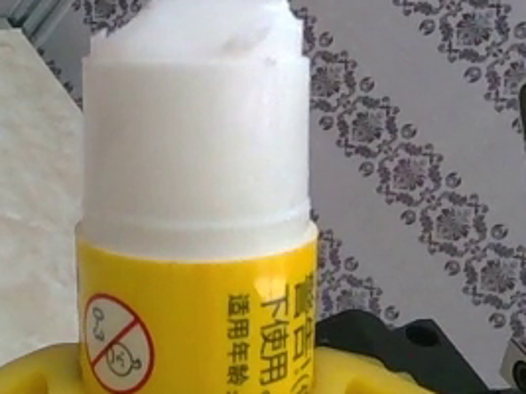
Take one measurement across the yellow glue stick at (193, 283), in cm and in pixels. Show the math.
True size ≈ 2.4 cm
Edges: (79, 283), (314, 283)
Size in the image = 314 − 79 = 235 px
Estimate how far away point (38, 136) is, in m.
0.75
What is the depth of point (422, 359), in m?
0.14
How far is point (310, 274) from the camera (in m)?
0.08
